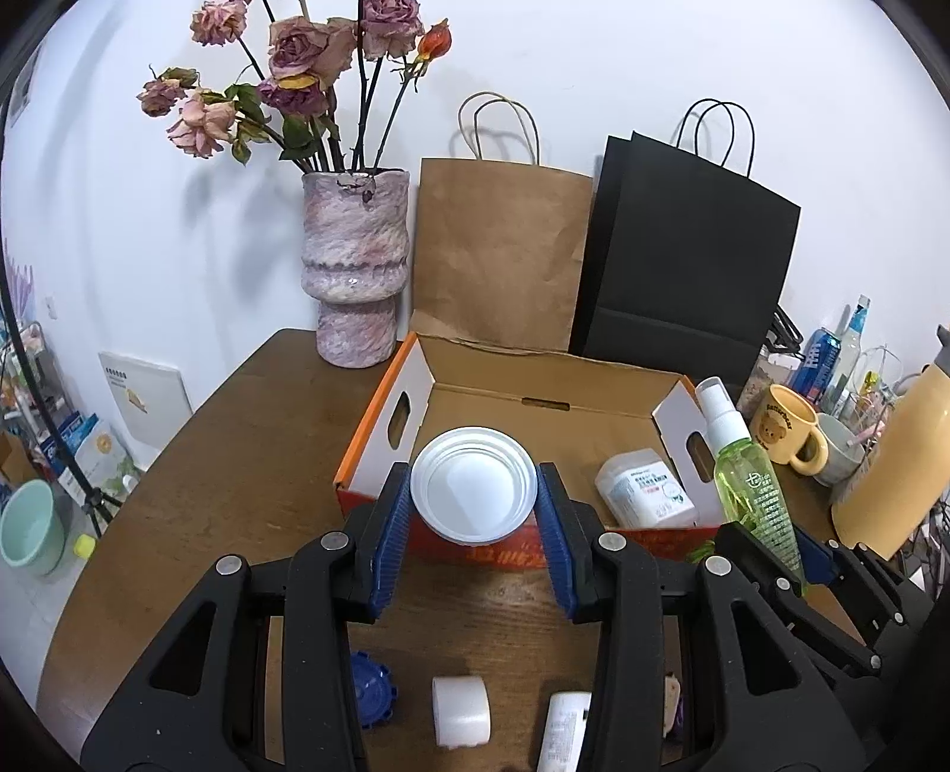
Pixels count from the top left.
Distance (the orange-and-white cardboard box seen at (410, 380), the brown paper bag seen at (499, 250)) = 0.178 meters
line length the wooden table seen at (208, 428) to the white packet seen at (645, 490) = 0.424 meters
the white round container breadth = 0.040 meters
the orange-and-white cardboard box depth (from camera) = 0.355 meters
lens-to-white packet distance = 0.262 meters
